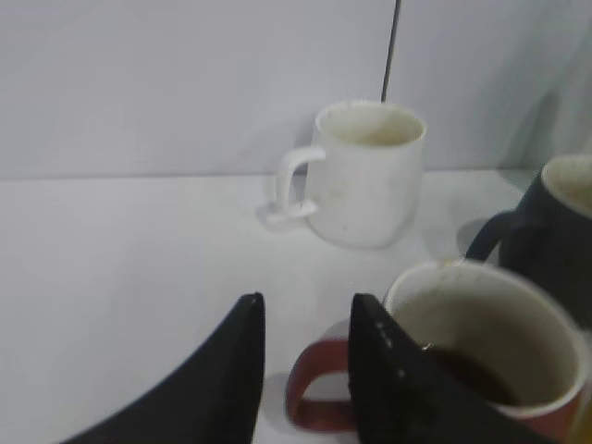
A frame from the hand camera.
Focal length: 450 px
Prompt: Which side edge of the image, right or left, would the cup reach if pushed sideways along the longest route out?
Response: left

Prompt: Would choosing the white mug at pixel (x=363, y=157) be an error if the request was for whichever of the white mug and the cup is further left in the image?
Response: no

